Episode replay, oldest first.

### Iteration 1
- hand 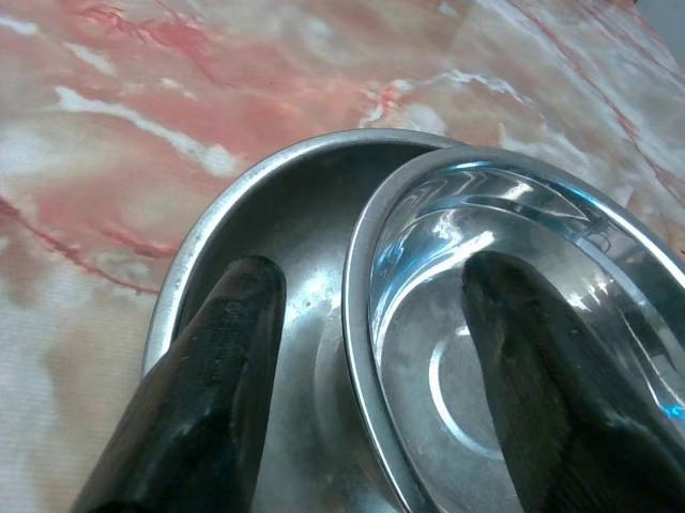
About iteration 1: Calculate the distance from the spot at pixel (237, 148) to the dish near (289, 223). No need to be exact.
approx 5 centimeters
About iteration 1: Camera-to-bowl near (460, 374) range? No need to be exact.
Somewhere near 15 centimeters.

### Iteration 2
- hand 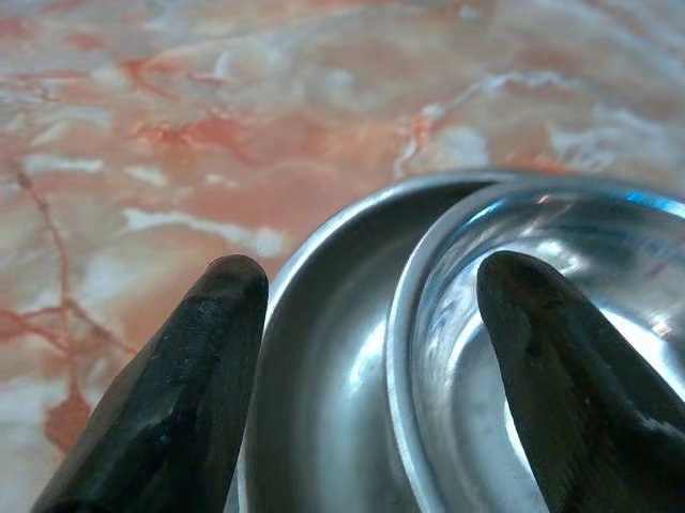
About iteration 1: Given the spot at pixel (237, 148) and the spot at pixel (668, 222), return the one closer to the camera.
The closer one is the spot at pixel (237, 148).
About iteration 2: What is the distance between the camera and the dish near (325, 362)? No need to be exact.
Its depth is about 14 centimeters.
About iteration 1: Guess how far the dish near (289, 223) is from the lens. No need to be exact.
Approximately 15 centimeters.
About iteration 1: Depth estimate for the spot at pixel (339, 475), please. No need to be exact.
Looks like 12 centimeters.
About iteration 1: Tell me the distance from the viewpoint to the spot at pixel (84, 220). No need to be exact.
Around 14 centimeters.
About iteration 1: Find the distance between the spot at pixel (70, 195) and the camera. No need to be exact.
Roughly 14 centimeters from the viewpoint.
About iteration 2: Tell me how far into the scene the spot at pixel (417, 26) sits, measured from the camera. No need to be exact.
It's roughly 32 centimeters from the lens.
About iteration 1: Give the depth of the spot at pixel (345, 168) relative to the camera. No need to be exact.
16 centimeters from the camera.
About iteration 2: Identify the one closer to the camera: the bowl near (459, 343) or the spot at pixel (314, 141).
The bowl near (459, 343) sits closer.
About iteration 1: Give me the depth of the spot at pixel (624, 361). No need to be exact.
I'd say 16 centimeters.
